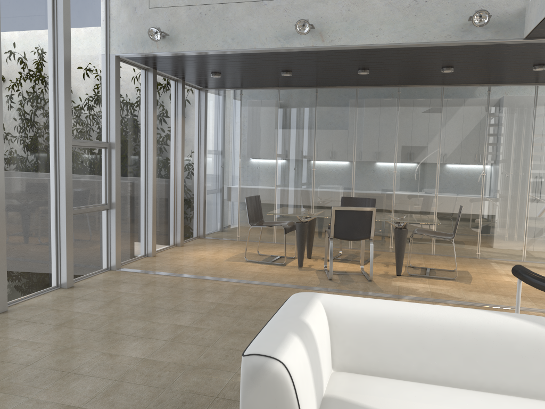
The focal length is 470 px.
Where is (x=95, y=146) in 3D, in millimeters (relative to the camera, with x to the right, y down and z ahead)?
(-2123, -691, 5645)

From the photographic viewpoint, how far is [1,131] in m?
4.21

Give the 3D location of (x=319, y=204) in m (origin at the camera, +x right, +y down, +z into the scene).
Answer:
(0.79, 0.00, 8.04)

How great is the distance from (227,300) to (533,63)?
4.54m

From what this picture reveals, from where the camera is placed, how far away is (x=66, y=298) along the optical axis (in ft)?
15.7

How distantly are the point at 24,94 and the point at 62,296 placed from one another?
2050 millimetres

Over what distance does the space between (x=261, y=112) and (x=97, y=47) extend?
10.5ft

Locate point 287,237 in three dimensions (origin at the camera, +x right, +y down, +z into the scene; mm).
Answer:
(265, 582, 8256)

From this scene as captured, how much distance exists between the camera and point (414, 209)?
25.1 feet

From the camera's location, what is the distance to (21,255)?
183 inches

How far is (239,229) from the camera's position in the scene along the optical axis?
8.44 metres

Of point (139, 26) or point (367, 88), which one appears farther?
point (367, 88)

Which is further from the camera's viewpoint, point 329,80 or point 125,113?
point 329,80

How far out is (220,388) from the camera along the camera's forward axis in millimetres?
2999

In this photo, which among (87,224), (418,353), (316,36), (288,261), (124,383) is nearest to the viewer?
(418,353)

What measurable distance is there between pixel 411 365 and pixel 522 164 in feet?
19.4

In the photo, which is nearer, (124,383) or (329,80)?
(124,383)

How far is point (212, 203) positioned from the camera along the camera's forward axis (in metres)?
8.60

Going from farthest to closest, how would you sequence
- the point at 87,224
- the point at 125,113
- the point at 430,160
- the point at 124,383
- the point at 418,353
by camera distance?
the point at 430,160, the point at 125,113, the point at 87,224, the point at 124,383, the point at 418,353

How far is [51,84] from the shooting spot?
16.2 feet

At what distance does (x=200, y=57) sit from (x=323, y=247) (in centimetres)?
382

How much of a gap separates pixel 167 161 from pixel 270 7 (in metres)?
3.15

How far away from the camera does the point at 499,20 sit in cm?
464
